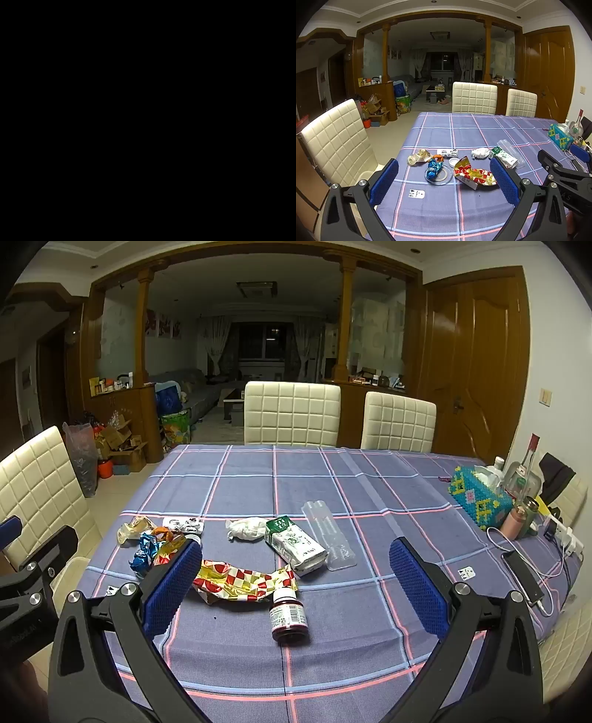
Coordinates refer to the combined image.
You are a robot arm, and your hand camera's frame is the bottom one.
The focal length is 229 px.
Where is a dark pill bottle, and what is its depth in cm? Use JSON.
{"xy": [289, 615], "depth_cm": 23.0}
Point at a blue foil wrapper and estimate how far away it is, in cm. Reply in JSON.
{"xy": [146, 555], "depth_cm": 29.1}
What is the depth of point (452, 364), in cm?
136.7
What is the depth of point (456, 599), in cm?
5.9
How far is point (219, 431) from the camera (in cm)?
314.5
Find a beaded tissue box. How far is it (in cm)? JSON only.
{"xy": [477, 496], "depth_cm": 44.9}
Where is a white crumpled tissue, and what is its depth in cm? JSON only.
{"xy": [248, 529], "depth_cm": 38.1}
